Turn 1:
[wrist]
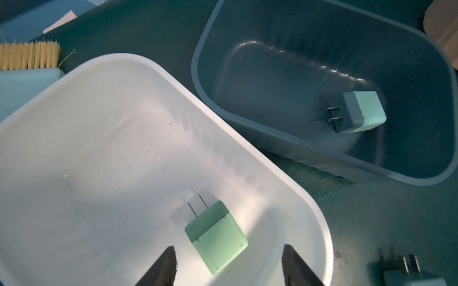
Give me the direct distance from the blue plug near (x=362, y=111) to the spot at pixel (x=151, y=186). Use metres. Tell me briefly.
approx 0.241 metres
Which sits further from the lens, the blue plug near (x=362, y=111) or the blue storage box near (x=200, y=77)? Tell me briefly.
The blue plug is more distant.
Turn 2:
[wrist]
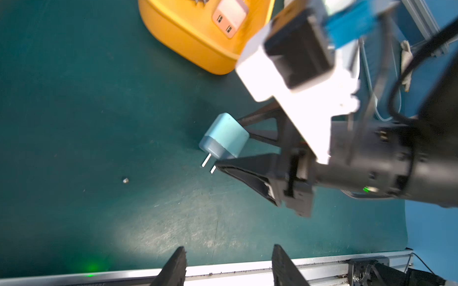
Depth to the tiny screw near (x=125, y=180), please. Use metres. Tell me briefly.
That's 0.192 metres.
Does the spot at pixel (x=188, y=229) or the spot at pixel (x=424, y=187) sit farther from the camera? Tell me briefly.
The spot at pixel (x=188, y=229) is further.
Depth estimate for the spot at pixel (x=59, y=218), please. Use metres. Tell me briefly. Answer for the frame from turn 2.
About 0.164 metres.
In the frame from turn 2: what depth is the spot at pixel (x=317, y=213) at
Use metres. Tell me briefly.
0.339 metres from the camera.
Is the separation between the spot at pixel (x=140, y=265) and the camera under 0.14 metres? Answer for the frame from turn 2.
No.
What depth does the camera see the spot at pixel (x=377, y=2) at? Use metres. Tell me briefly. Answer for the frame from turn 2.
The camera is 0.076 metres from the spot at pixel (x=377, y=2).
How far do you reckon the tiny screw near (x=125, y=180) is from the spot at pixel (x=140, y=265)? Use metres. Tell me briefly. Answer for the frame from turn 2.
0.096 metres
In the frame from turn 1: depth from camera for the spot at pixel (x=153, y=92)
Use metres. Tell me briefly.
I'd estimate 0.162 metres.
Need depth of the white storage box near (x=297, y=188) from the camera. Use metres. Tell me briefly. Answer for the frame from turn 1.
I'd say 0.114 metres.
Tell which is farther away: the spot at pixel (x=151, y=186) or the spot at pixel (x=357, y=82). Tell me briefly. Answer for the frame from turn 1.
Looks like the spot at pixel (x=357, y=82).
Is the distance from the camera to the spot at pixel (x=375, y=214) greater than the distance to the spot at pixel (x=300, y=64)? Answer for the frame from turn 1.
No.
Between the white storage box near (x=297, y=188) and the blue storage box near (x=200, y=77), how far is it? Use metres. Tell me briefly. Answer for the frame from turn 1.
Looks like 0.114 metres.
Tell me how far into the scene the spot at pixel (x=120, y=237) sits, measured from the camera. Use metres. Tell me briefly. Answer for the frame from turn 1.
Estimated at 0.154 metres.
